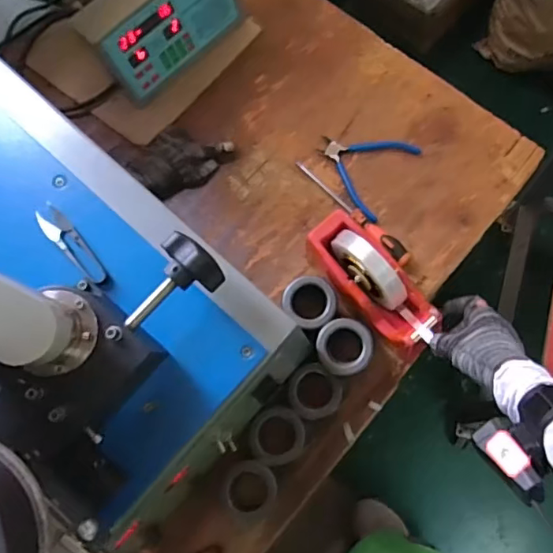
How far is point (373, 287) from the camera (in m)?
0.622
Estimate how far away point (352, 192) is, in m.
0.782
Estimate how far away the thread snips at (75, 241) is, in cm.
53.5
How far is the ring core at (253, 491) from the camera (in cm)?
65.5
